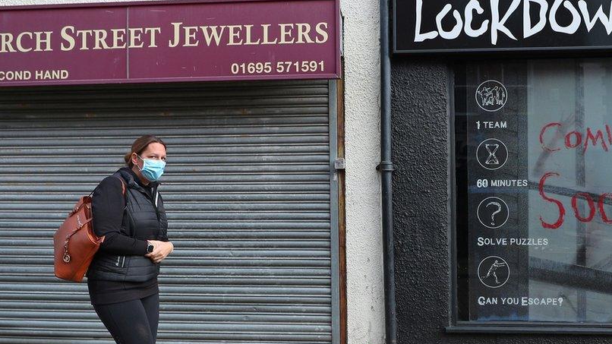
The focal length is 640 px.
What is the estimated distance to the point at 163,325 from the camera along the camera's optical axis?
560cm

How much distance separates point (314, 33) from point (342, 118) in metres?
0.78

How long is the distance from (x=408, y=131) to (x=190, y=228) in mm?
2082

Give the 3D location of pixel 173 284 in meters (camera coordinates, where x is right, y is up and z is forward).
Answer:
(-1.17, -0.99, 5.61)

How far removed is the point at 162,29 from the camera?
532 centimetres

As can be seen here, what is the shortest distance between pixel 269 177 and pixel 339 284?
3.66ft

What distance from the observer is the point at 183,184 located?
5.65 m

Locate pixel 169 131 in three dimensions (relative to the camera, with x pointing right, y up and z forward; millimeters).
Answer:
(-1214, 358, 5679)

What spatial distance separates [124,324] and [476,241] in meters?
3.10

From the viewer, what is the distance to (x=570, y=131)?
5428 mm

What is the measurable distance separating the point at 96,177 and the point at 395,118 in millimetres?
2714

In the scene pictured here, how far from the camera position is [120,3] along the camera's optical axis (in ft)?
17.5

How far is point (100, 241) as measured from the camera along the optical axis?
11.8 feet

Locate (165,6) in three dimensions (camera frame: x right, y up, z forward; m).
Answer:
(-1.17, 1.38, 5.34)

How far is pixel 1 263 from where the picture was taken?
5.77 metres

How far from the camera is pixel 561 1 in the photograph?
5236 millimetres

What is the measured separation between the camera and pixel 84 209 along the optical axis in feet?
12.2

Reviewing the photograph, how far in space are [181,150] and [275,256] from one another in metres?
1.25
